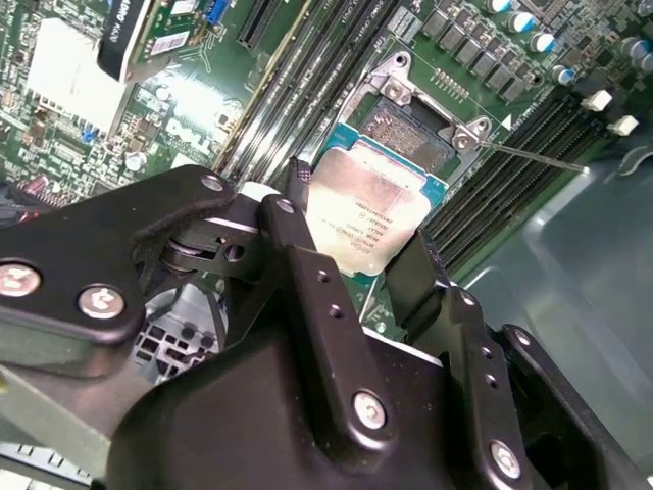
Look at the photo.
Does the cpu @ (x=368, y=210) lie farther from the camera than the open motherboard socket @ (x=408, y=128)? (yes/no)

no

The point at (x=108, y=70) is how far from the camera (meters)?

The depth is 0.147 m.

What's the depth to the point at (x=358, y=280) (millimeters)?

The point at (x=358, y=280) sits about 168 mm away.

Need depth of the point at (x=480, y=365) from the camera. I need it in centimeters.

Its depth is about 9.0 cm.

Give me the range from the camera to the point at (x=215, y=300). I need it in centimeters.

About 26.6 cm from the camera.

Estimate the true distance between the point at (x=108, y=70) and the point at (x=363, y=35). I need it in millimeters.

~116 mm

